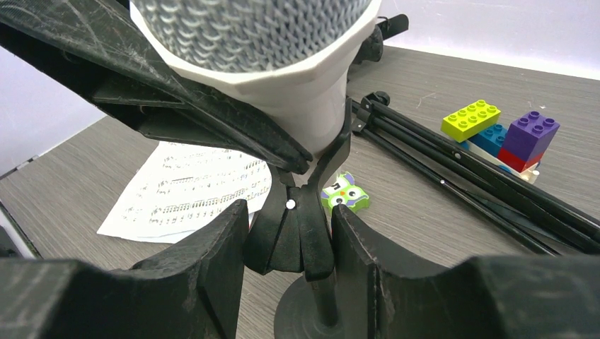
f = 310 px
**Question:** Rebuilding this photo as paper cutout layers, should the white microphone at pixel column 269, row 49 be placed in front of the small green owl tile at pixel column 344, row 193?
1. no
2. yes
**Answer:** 2. yes

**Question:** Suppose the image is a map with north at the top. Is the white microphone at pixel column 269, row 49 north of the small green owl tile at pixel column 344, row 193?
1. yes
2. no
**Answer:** 1. yes

